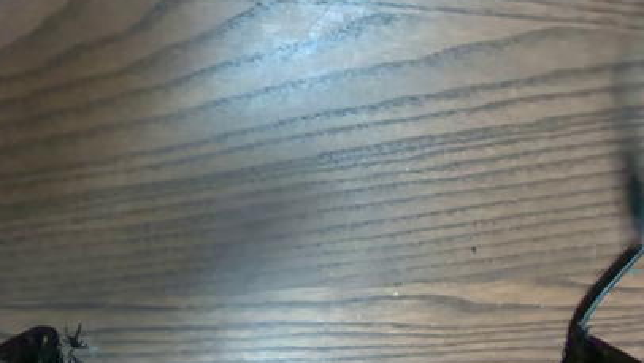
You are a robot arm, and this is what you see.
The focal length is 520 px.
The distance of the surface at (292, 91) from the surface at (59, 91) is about 9cm.
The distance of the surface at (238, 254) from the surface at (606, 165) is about 18cm.
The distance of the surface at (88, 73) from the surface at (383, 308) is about 16cm.
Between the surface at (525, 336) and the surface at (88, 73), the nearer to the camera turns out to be the surface at (88, 73).
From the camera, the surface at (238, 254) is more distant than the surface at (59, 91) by 3cm.
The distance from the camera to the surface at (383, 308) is 24cm.
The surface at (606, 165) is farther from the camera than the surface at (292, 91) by 4cm.
